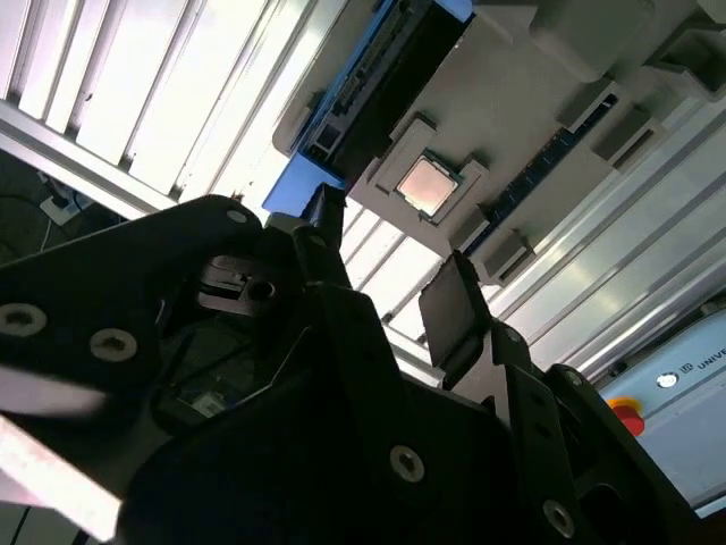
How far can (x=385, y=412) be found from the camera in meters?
0.070

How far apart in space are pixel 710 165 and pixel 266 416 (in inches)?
14.81

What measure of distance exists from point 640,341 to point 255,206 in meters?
0.354

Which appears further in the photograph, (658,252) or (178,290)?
(658,252)

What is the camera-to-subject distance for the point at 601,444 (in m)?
0.099

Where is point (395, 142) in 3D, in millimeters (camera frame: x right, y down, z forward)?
(23, -86, 301)

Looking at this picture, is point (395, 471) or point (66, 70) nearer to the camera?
point (395, 471)

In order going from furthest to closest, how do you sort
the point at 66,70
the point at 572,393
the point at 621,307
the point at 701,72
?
the point at 621,307, the point at 66,70, the point at 701,72, the point at 572,393

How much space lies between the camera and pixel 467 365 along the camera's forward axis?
12.1 centimetres

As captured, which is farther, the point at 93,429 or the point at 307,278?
the point at 307,278

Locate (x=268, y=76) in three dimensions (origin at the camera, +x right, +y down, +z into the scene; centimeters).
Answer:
(-6.1, -12.8, 29.6)

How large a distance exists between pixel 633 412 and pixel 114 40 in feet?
1.602

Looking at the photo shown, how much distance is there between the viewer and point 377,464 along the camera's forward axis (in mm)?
61

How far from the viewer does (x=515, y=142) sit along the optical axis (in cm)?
30.4

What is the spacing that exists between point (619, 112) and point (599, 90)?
2.8 cm

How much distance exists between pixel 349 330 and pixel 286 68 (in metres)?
0.259

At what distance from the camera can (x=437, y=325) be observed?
5.48 inches

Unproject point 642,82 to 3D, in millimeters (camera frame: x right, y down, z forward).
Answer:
(175, -117, 276)

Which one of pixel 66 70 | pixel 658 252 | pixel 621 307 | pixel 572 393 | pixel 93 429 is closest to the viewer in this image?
pixel 93 429

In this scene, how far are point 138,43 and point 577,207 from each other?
1.071 feet

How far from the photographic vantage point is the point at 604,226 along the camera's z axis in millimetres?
345

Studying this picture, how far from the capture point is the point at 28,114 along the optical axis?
312mm

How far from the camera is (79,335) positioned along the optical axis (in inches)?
2.48
